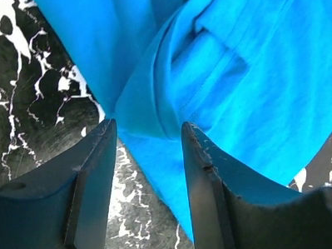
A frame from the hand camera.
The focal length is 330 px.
I need the distance from the fingertips to the shirt at (x=235, y=26).
1: 64.0 cm
2: 15.2 cm
3: 7.4 cm
4: 31.2 cm
3
